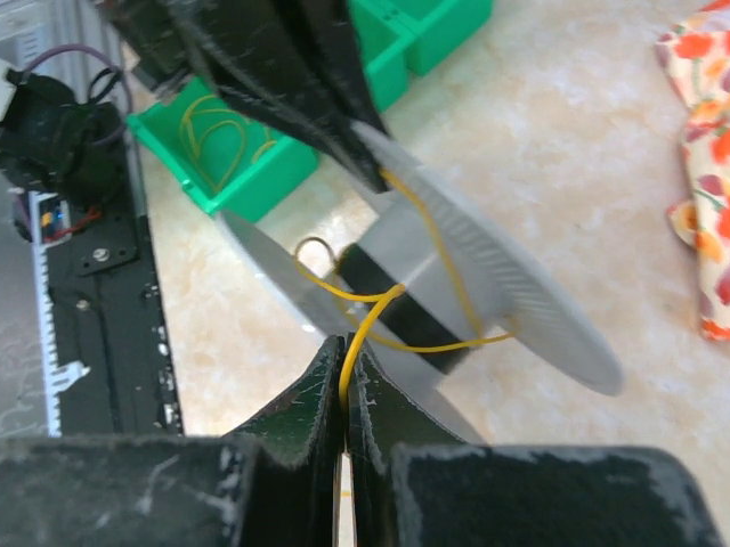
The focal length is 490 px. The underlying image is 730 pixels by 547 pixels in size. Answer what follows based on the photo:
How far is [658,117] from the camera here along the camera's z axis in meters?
0.466

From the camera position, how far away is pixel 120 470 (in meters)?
0.032

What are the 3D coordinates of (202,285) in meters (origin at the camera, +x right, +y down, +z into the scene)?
(-0.161, 0.012, 0.486)

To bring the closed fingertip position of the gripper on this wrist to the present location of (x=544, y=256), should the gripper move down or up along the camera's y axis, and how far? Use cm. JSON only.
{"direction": "up", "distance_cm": 3.6}

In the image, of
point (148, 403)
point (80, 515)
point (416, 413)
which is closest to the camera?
point (80, 515)

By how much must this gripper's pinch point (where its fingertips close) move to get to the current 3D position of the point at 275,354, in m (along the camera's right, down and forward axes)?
(-0.077, 0.054, 0.307)

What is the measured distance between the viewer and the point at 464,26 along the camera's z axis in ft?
1.617

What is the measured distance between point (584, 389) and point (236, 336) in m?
0.311

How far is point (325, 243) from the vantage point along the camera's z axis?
1.565 ft

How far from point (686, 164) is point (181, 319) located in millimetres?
494

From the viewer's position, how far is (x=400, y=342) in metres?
0.216

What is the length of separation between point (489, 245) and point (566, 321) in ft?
0.130

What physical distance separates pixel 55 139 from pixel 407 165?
0.374 m

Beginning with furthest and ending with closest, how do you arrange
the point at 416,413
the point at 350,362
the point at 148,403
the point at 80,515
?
the point at 148,403, the point at 350,362, the point at 416,413, the point at 80,515

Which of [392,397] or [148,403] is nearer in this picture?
[392,397]

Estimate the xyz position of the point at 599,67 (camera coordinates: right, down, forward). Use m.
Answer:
(0.232, -0.204, 0.489)

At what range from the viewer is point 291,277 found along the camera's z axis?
7.88 inches

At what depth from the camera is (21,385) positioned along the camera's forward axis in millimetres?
477

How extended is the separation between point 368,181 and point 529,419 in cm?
29.2

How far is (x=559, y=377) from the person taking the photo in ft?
1.363

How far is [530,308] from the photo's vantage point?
194 millimetres

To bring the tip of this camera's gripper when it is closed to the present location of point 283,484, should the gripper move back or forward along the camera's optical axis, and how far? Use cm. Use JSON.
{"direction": "back", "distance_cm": 10.5}

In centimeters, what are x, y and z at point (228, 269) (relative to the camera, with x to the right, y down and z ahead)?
(-13.5, -0.4, 48.6)

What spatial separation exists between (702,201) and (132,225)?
1.700 feet

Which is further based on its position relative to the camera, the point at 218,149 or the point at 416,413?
the point at 218,149

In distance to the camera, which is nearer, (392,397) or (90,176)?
(392,397)

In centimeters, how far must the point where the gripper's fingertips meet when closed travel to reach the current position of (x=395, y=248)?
8.4
